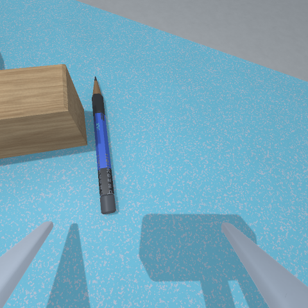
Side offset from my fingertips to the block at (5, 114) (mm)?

61 millimeters to the left

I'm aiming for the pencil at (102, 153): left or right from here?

left

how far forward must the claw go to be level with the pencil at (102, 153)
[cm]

3.7 centimeters

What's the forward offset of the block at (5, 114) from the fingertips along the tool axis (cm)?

1.2 centimeters

